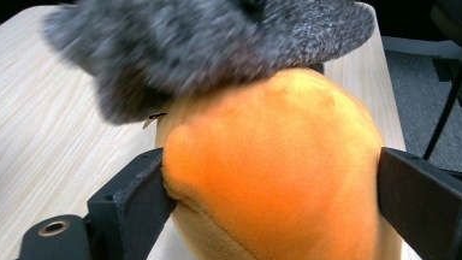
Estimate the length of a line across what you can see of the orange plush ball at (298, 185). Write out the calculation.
Actual size ≈ 6.7 cm
Edge pixels: (177, 207), (375, 172)
Size in the image = √((375 - 177)² + (207 - 172)²) = 201 px
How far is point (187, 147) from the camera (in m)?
0.08
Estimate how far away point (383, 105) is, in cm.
25.3
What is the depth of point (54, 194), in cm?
21.9
